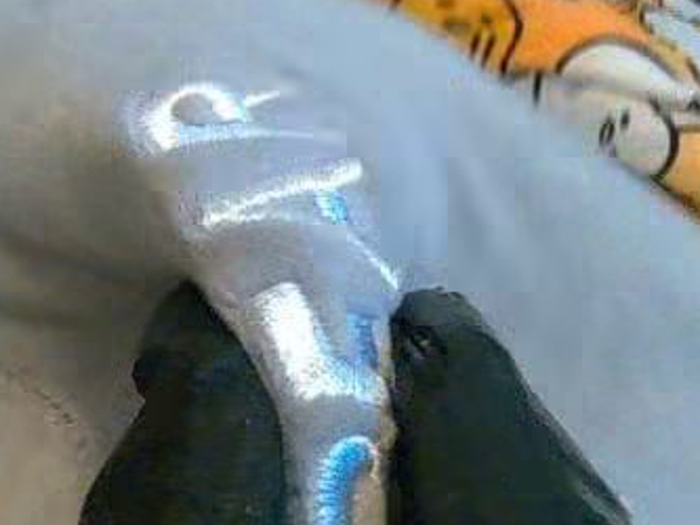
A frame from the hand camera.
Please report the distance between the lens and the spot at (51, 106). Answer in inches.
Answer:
3.9 in.
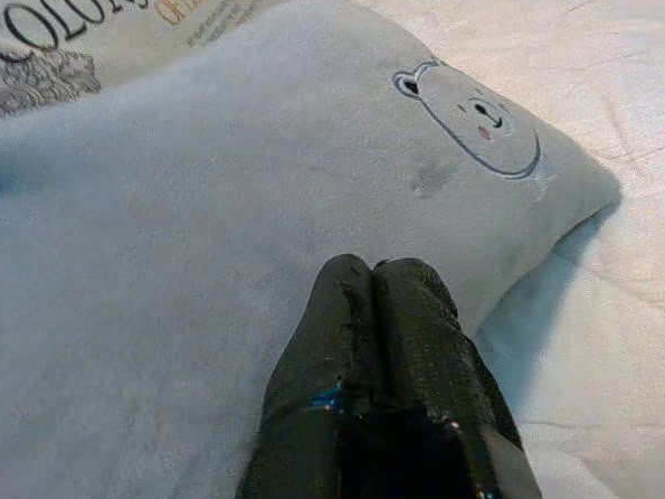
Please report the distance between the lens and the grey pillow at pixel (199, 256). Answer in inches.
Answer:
4.7 in.
